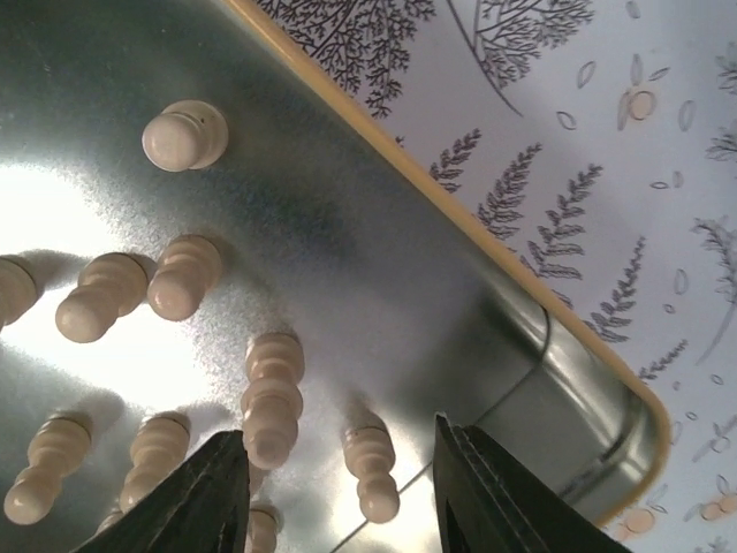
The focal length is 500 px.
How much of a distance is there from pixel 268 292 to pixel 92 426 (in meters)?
0.068

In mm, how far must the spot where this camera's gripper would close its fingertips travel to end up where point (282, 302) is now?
55

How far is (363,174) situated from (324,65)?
2.9 cm

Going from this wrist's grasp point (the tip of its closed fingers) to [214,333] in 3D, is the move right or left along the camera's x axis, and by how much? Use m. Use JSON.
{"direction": "left", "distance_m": 0.040}

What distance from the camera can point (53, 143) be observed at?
115mm

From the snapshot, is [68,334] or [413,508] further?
[413,508]

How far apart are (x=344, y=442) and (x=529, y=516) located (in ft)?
0.333

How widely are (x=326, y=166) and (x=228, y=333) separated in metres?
0.054

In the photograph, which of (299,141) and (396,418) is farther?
(396,418)

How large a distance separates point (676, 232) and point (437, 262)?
7.5 cm

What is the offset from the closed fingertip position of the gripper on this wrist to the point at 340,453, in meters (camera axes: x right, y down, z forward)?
(-0.006, 0.022, 0.062)

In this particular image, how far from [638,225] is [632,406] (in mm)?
61

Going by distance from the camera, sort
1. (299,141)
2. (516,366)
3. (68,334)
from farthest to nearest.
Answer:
(516,366) → (299,141) → (68,334)

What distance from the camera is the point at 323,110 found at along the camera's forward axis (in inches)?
4.85

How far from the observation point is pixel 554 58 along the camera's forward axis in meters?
0.131

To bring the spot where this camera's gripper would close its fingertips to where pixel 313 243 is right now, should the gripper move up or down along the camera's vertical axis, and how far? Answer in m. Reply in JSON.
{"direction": "up", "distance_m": 0.044}

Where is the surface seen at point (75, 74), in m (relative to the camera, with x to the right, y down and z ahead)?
(-0.068, -0.047, 0.111)

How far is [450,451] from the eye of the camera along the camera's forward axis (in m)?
0.088

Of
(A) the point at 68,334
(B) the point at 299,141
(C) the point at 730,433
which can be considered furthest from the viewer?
(C) the point at 730,433

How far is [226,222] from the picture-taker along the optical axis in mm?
128

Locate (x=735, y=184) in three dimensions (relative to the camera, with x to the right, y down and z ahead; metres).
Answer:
(0.108, -0.027, 0.151)

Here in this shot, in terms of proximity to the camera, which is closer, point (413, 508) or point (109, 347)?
point (109, 347)

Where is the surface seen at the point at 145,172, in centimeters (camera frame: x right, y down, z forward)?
(-5.6, -2.6, 12.1)

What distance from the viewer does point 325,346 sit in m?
0.144

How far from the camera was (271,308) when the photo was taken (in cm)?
13.8

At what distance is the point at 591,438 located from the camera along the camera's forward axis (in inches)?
5.00

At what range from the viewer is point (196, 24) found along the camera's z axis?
0.112 metres
